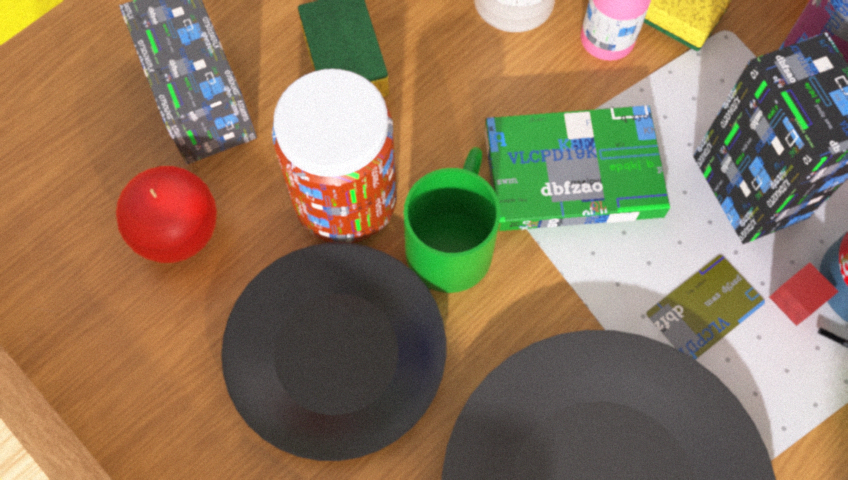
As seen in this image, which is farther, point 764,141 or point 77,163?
point 77,163

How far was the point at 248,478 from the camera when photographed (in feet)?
2.373

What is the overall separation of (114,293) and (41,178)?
12.9 cm

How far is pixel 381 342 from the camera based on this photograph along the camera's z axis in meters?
0.759

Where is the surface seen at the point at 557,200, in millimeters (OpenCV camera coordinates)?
(111, -33, 783)

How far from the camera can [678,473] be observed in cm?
72.0

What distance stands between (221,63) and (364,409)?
0.303m

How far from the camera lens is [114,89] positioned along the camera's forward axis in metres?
0.849

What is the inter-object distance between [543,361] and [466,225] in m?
0.135

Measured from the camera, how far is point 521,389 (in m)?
0.733

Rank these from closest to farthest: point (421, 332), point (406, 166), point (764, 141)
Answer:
point (764, 141) < point (421, 332) < point (406, 166)

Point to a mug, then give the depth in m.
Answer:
[451,226], 0.796 m

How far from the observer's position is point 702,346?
29.92 inches

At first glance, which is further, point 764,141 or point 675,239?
point 675,239

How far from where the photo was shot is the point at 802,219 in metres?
0.795

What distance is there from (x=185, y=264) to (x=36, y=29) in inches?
11.07

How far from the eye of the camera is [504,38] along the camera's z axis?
87.0cm

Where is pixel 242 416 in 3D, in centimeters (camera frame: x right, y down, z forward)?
(-13.8, 13.5, 71.9)

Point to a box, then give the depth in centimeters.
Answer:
[576,168], 79.4 centimeters
